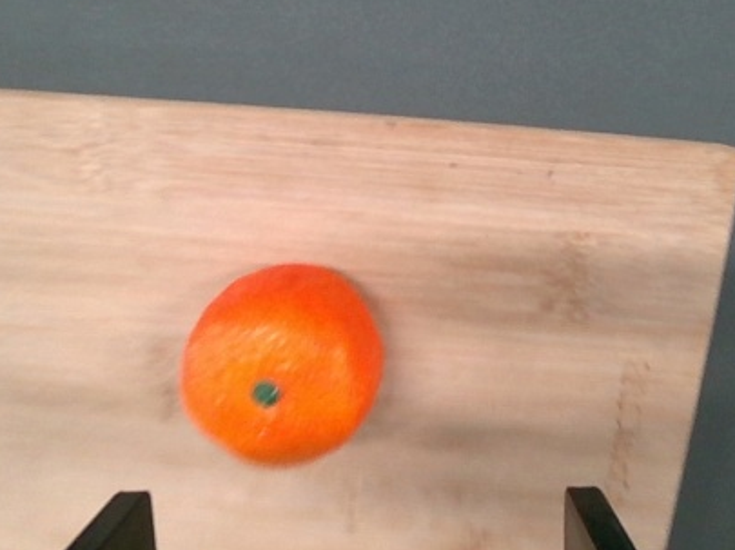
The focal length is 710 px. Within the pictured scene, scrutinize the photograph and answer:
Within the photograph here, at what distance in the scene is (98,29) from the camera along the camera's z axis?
0.267 m

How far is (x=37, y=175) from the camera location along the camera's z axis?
0.894 ft

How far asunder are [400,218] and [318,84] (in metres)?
0.059

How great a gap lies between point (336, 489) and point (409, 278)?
0.098 m

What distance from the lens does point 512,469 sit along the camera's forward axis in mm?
287

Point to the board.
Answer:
(547, 298)

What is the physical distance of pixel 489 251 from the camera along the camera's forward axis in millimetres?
262

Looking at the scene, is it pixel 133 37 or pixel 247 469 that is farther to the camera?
pixel 247 469

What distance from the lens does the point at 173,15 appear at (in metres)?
0.263

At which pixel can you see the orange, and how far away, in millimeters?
(282, 363), 224 millimeters

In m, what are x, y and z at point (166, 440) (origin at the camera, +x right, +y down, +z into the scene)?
(-0.084, 0.069, 0.299)

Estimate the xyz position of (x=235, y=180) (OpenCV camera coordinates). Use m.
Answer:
(-0.049, -0.035, 0.265)

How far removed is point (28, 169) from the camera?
0.272 meters

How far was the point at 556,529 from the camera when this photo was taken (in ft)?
0.965

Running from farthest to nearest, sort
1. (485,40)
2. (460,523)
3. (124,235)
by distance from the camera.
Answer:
(460,523) → (124,235) → (485,40)

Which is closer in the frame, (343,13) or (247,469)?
(343,13)

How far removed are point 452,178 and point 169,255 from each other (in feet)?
0.369

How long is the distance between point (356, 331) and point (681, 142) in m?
0.136

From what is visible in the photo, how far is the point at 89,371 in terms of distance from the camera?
11.56 inches
